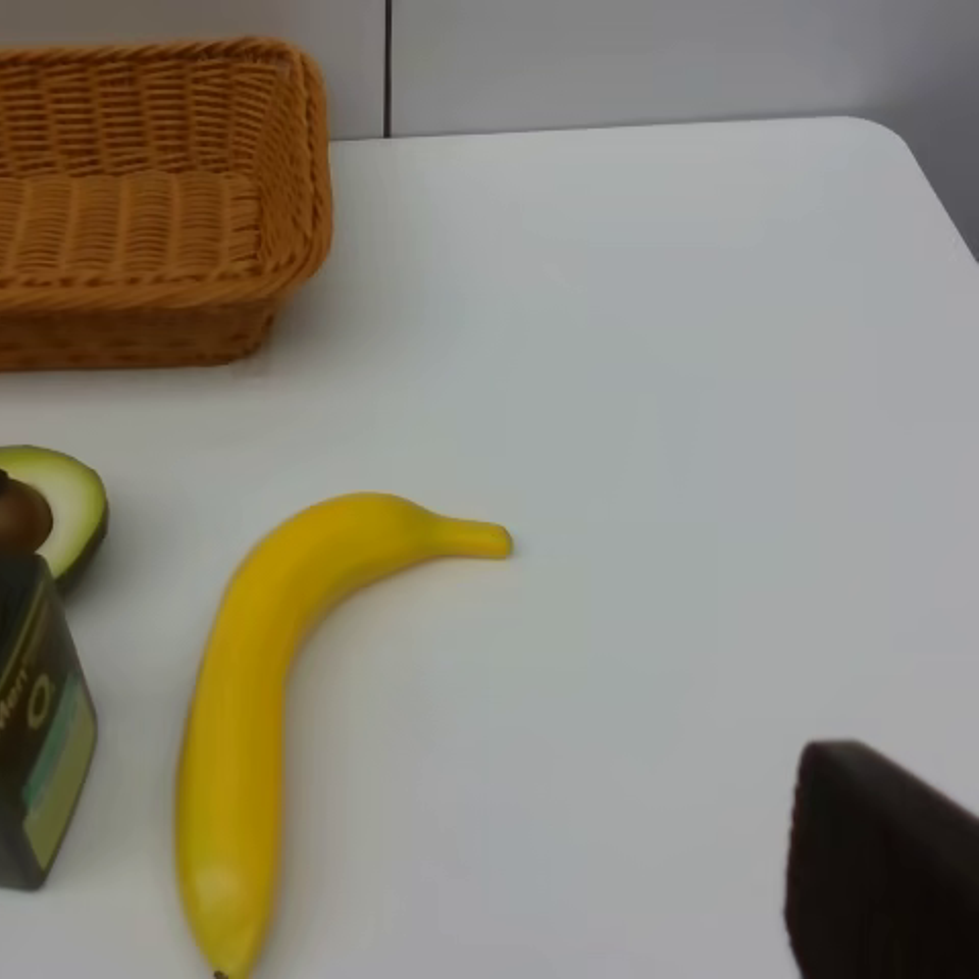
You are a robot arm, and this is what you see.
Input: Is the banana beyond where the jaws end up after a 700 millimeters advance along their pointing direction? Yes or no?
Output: No.
